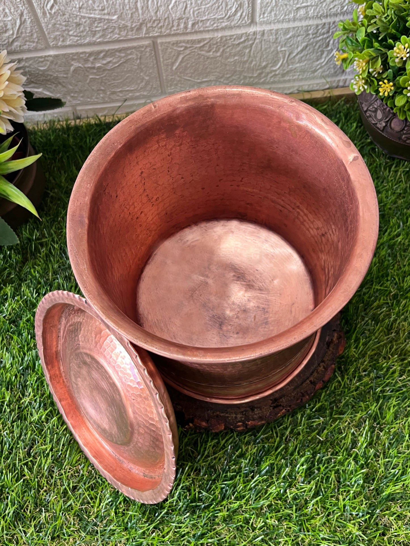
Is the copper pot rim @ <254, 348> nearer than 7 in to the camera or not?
no
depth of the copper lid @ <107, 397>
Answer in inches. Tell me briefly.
From the viewpoint of this photo, the copper lid @ <107, 397> is 21.8 in away.
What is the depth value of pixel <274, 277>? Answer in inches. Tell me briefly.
The depth of pixel <274, 277> is 24.2 in.
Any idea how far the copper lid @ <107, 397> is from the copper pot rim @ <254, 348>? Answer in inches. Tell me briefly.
Between the copper lid @ <107, 397> and the copper pot rim @ <254, 348>, the distance is 5.9 in.
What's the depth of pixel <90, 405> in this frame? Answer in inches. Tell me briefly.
In camera coordinates, pixel <90, 405> has a depth of 22.3 in.
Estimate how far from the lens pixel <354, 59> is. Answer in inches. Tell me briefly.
Looking through the camera, pixel <354, 59> is about 24.0 in away.
